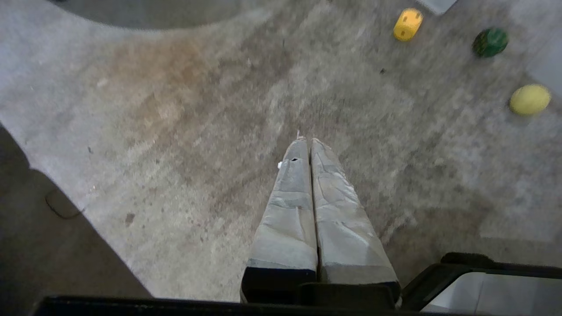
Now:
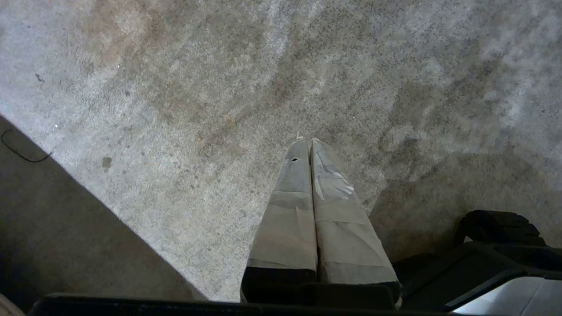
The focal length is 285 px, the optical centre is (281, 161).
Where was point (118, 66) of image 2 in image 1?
[154, 141]
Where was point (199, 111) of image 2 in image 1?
[214, 175]
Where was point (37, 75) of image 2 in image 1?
[88, 148]
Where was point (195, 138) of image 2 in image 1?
[208, 197]
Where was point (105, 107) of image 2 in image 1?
[137, 172]
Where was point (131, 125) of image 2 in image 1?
[156, 187]
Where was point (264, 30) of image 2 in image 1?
[267, 116]
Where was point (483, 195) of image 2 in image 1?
[452, 243]
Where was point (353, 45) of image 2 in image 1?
[332, 127]
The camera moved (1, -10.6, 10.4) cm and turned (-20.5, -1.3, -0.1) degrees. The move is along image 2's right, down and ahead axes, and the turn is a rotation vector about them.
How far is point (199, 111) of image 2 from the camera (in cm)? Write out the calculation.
Same point in image 1: (214, 175)
Lens distortion: small
Corrected for the turn = (214, 175) rotated by (20.5, 1.3, 0.1) degrees = (218, 70)
Shift in y = 70 - 111 = -41 px
Pixels from centre = 70 - 161 = -91 px
Depth = (focal length · move down - pixels from centre · move ahead) / shift = (285 · (-10.6) - (-91) · 10.4) / (-41) = (-3021 - (-946.4)) / (-41) = -2074.6 / (-41) = 50.6 cm
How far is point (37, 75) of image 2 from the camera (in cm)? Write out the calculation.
Same point in image 1: (88, 148)
Lens distortion: small
Corrected for the turn = (88, 148) rotated by (20.5, 1.3, 0.1) degrees = (82, 40)
Shift in x = 82 - 37 = 45 px
Pixels from centre = 82 - 281 = -199 px
Depth = (focal length · move right - pixels from centre · move ahead) / shift = (285 · 1 - (-199) · 10.4) / 45 = (285 - (-2069.6)) / 45 = 2354.6 / 45 = 52.3 cm
